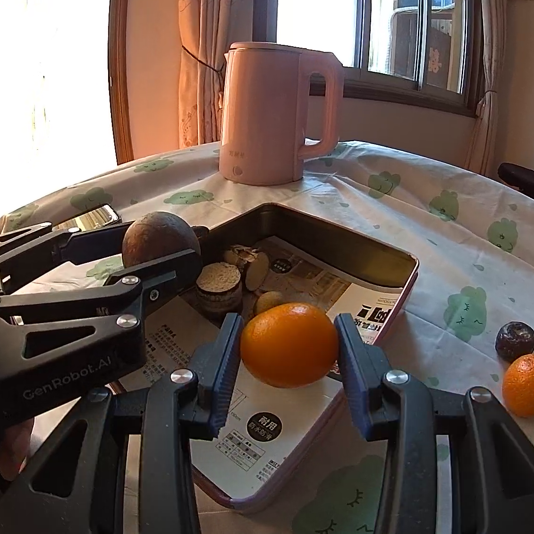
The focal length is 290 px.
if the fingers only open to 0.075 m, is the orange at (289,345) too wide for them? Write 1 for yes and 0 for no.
0
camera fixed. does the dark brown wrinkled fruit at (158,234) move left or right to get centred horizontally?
right
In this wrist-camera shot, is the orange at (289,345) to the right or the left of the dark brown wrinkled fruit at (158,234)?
right
